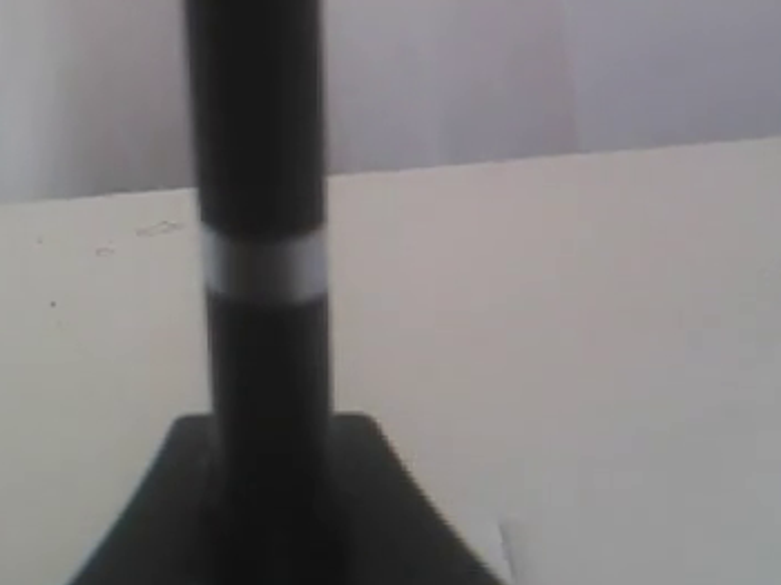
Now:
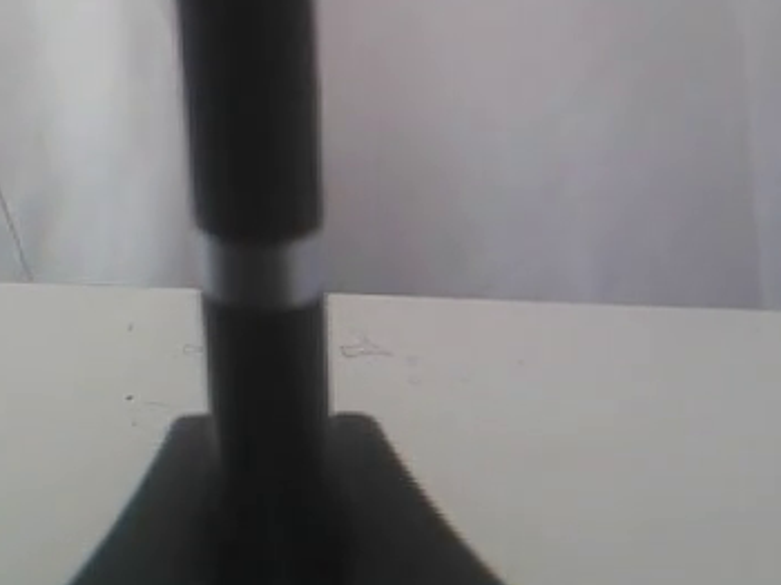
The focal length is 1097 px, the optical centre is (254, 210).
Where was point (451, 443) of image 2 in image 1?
[347, 291]
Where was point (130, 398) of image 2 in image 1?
[53, 295]
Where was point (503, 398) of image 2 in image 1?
[384, 247]
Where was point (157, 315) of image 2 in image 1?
[61, 219]
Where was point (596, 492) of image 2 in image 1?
[471, 311]
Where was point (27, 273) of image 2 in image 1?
out of view
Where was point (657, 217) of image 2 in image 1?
[490, 77]
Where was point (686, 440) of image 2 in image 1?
[537, 260]
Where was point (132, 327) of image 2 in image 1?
[40, 232]
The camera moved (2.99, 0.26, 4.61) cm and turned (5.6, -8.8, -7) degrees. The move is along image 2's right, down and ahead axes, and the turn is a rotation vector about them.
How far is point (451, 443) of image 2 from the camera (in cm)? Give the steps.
Match in image 1: (347, 291)
Lens distortion: small
With the camera's turn undone = (347, 291) rotated by (-5.6, 8.8, 7) degrees = (505, 425)
Shift in x = 505 - 451 = 54 px
Pixels from centre = 505 - 254 = 251 px
Depth = (focal length * move right - pixels from centre * move ahead) / shift = (1097 * 2.99 - 251 * 4.61) / 54 = (3280.03 - 1157.11) / 54 = 2122.92 / 54 = 39.3 cm
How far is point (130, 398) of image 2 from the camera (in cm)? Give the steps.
Match in image 1: (53, 295)
Lens distortion: small
With the camera's turn undone = (53, 295) rotated by (-5.6, 8.8, 7) degrees = (207, 387)
Shift in x = 207 - 130 = 77 px
Pixels from centre = 207 - 254 = -47 px
Depth = (focal length * move right - pixels from centre * move ahead) / shift = (1097 * 2.99 - (-47) * 4.61) / 77 = (3280.03 - (-216.67)) / 77 = 3496.7 / 77 = 45.4 cm
